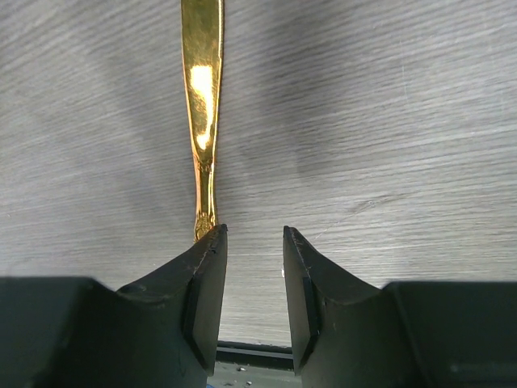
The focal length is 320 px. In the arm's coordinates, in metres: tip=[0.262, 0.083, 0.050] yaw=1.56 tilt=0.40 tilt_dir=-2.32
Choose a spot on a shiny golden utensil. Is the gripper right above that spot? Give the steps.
Shiny golden utensil: at (202, 15)
Spot straight below the gripper: (275, 187)
Offset right in the image ≈ -0.035 m
Offset up in the image ≈ 0.086 m
Image right, in the arm's axes = (cos(yaw), sin(yaw)) = (cos(1.56), sin(1.56)) = (0.011, 1.000)
Image up, in the arm's axes = (-sin(yaw), cos(yaw)) = (-1.000, 0.011)
Move = offset right × image right + offset up × image up = -0.035 × (0.011, 1.000) + 0.086 × (-1.000, 0.011) = (-0.086, -0.034) m
New position = tip + move = (0.262, 0.083) + (-0.086, -0.034) = (0.176, 0.049) m
Distance to move = √((-0.086)² + (-0.034)²) = 0.092 m
Lined up (within 0.02 m)? 0.092 ≥ 0.02, so no
